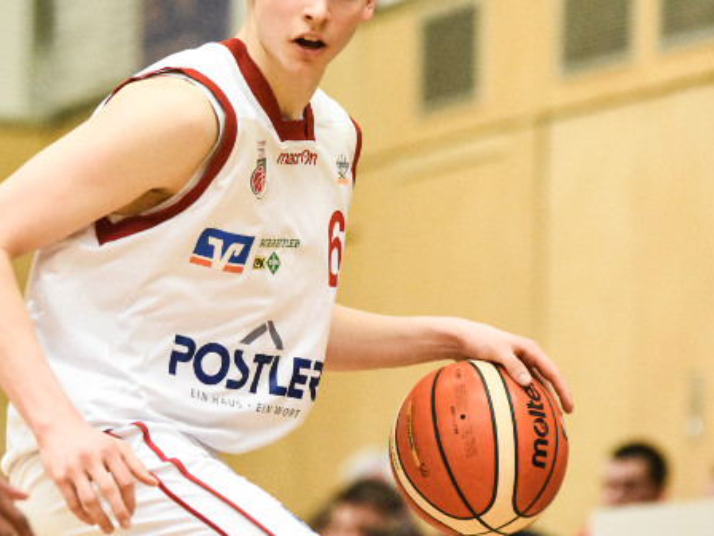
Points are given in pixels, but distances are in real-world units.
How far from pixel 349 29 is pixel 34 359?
113 cm

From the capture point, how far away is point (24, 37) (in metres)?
27.4

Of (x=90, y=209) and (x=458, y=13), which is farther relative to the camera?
(x=458, y=13)

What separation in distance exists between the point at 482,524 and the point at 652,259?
1001cm

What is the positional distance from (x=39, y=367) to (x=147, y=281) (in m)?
0.60

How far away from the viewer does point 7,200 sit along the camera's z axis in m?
5.99

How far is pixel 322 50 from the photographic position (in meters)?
6.62

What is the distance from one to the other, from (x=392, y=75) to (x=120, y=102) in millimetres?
14550

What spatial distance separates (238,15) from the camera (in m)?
22.7

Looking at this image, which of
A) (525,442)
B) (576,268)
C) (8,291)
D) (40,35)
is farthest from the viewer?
(40,35)

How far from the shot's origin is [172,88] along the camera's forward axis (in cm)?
632

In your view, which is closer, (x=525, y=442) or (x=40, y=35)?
(x=525, y=442)

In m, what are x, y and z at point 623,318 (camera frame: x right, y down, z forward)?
(1.24, 0.23, 17.34)

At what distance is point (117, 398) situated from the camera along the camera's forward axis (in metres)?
6.33

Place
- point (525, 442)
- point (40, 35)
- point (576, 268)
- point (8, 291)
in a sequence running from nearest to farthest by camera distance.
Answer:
1. point (8, 291)
2. point (525, 442)
3. point (576, 268)
4. point (40, 35)

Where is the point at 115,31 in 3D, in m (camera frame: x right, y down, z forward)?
(-1.65, -1.62, 25.42)

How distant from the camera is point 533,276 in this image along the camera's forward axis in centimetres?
1852

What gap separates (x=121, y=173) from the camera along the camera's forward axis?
606 centimetres

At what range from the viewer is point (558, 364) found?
59.2 feet

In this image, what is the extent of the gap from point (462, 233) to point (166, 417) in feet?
43.1

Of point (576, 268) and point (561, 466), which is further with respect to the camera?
point (576, 268)

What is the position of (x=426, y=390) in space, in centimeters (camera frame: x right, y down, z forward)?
(14, 24, 728)

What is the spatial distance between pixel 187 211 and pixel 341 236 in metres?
0.65
